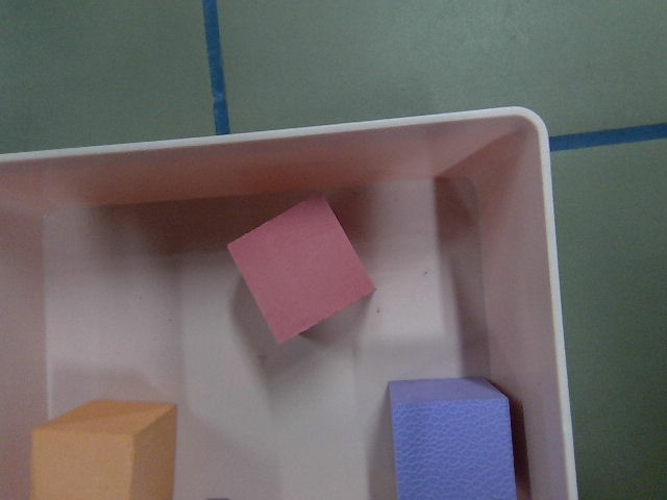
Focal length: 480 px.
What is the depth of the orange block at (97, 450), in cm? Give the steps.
Real size ≈ 8.1 cm
Endpoints: (32, 450), (174, 450)
Size in the image = 174 - 32 = 142 px
Depth = focal length · real size / size in the image = 480 · 8.1 / 142 = 27.4 cm
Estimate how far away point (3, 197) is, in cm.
29.9
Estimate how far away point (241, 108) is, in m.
0.335
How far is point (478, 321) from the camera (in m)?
0.313
